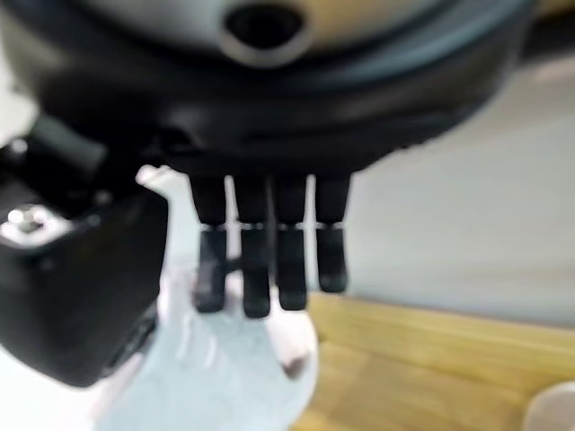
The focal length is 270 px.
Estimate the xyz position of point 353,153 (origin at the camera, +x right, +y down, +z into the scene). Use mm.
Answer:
(16, -16, 62)

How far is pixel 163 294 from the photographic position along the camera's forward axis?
0.365 ft

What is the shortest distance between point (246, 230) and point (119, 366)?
61 millimetres

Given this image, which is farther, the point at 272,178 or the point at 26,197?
the point at 272,178

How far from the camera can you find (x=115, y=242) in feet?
0.22

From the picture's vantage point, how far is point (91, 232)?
6.2 centimetres

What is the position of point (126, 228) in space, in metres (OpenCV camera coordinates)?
(-0.040, 0.001, 0.069)

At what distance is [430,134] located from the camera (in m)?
0.06

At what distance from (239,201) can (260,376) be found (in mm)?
98

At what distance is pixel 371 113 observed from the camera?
1.98 inches

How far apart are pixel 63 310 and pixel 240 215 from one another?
0.197 ft

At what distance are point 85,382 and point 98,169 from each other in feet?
0.19

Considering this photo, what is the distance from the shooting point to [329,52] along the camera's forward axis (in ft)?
0.14

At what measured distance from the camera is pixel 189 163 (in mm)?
73

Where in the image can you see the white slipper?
[225,376]

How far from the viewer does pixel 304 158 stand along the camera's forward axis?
2.53 inches

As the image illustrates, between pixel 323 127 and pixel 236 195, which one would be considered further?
pixel 236 195

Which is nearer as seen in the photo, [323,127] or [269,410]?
[323,127]
